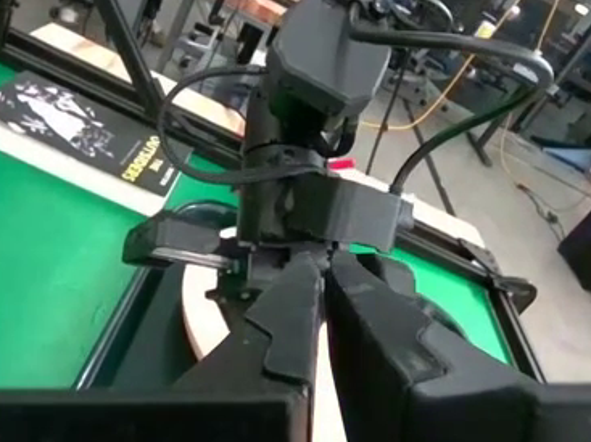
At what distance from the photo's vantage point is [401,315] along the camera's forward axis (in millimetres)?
77

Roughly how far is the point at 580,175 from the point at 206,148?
4963mm

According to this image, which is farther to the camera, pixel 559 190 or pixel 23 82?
pixel 559 190

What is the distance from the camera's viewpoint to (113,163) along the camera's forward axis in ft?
1.667

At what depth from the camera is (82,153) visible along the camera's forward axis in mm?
496

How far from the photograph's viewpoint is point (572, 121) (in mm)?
4602

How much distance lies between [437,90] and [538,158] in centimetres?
130.8

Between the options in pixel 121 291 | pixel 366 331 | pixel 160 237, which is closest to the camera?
pixel 366 331

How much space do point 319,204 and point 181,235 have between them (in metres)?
0.077

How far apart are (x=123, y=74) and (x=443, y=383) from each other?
70.3 centimetres

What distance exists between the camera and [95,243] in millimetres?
442

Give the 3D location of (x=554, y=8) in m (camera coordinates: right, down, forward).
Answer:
(2.004, -1.643, 3.986)

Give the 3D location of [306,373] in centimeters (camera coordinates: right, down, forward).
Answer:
(0.1, 1.8, 6.3)

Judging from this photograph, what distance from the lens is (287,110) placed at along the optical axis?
29.3cm

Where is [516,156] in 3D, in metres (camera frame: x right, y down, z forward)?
(1.882, -0.554, 4.485)

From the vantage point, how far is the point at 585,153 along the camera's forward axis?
4739 mm

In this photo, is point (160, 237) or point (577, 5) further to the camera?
point (577, 5)

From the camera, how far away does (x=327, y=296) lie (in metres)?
0.094

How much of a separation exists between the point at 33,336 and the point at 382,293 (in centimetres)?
33.2

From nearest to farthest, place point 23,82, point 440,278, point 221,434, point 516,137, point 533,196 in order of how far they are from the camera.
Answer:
point 221,434 → point 23,82 → point 440,278 → point 533,196 → point 516,137

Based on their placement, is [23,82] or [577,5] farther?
[577,5]

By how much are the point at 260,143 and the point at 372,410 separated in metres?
0.244

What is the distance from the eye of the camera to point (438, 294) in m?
0.646
